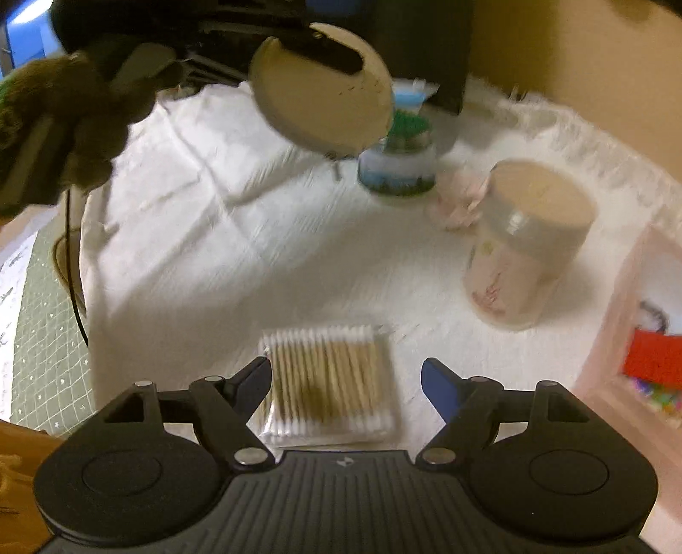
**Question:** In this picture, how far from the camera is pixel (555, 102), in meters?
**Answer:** 0.286

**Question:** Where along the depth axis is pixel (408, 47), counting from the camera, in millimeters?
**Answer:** 279

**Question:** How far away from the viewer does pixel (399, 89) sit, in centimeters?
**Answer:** 28.8

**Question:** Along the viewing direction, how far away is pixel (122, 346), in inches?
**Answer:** 8.8

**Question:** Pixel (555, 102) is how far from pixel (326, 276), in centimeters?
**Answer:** 35.6

